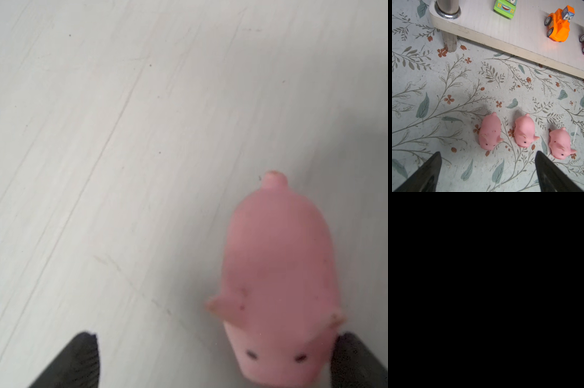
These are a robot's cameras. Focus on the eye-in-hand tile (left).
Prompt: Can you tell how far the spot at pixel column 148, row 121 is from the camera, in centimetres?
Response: I'd say 14.5 centimetres.

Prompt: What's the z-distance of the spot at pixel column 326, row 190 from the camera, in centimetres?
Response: Its depth is about 11.6 centimetres.

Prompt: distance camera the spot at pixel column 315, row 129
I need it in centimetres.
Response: Looks like 12.2 centimetres.

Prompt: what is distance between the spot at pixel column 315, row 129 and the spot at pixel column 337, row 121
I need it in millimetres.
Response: roughly 8 millimetres

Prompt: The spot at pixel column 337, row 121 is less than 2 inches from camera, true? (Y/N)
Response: N

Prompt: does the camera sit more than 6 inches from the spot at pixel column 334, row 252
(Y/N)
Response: N

